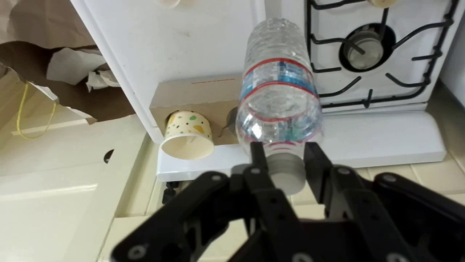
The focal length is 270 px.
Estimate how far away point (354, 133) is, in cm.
55.8
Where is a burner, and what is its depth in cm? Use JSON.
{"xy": [375, 44], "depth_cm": 46.3}
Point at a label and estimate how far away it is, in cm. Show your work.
Position in the image: (277, 71)
Endpoints: (242, 81), (312, 76)
Size in the image = √((312 - 242)² + (81 - 76)²) = 70 px
True size ≈ 5.6 cm
Distance from the camera = focal length · true size / size in the image = 270 · 5.6 / 70 = 21.6 cm
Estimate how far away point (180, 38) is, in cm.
43.8
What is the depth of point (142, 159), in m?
0.725
